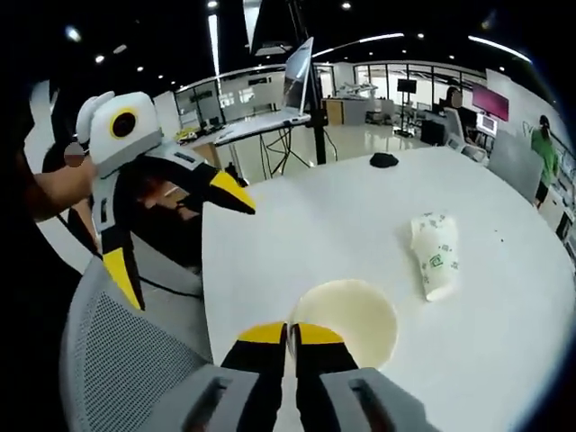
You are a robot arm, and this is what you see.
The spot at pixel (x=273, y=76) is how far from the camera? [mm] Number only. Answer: 4212
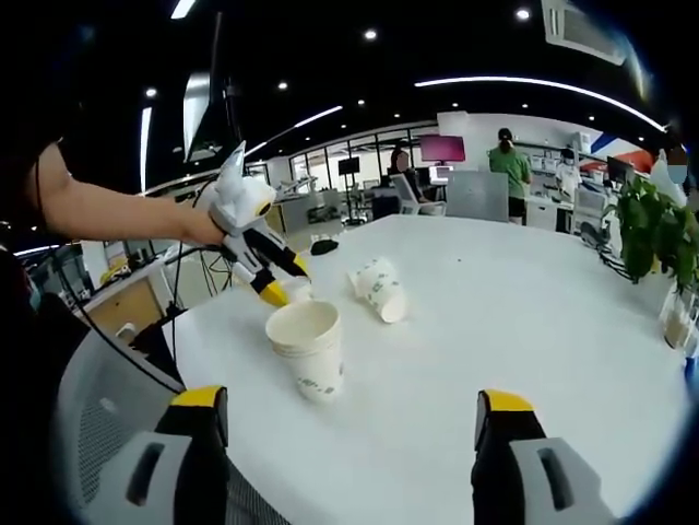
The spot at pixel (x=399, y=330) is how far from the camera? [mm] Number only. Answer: 340
